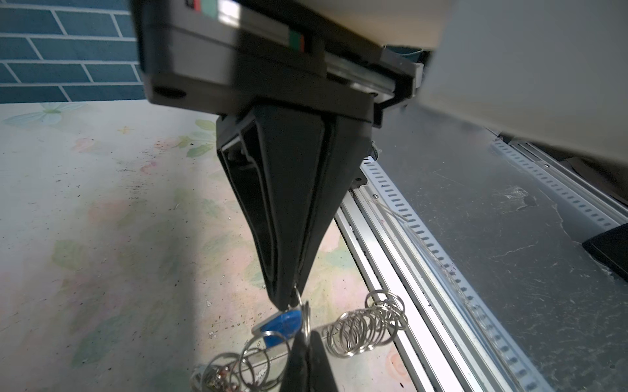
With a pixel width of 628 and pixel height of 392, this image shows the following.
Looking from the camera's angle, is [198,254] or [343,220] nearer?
[198,254]

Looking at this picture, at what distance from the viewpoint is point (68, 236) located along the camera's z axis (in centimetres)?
27.3

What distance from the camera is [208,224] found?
30.4cm

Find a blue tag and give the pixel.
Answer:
(282,322)

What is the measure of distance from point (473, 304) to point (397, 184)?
0.207m

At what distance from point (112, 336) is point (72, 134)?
14.80 inches

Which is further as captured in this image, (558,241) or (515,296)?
(558,241)

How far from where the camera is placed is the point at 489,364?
238 mm

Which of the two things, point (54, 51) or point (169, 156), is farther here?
point (54, 51)

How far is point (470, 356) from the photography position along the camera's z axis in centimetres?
24.1

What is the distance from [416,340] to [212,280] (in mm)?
242

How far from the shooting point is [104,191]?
320 millimetres

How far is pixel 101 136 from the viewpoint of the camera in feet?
1.293

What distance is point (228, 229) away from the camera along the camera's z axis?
0.304 m

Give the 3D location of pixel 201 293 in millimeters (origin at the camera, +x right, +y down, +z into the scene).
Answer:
(-117, 83, 248)

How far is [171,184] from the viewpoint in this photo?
1.125ft

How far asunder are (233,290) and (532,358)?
346 mm

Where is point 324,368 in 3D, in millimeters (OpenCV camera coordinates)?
(6, 47, 71)
